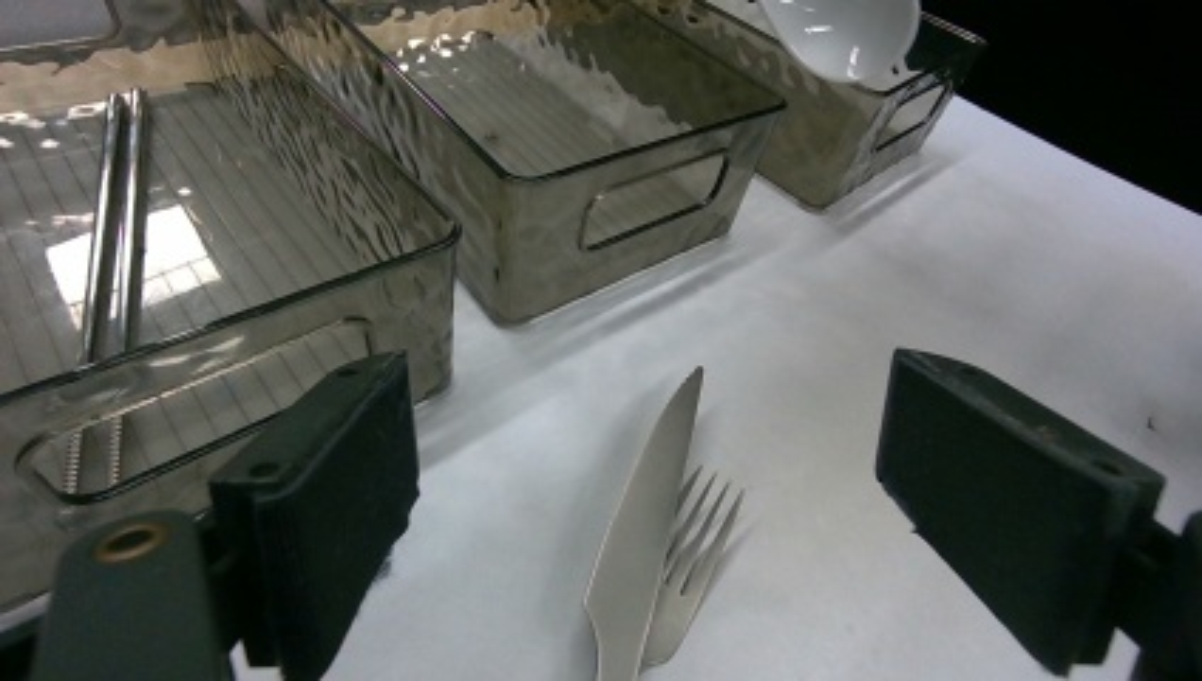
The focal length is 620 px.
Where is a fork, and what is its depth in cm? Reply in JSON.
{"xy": [695, 549], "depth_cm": 21.3}
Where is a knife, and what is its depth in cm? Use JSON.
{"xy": [647, 517], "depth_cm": 19.6}
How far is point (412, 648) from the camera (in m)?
0.178
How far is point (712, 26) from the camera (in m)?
0.355
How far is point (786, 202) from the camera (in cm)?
36.9
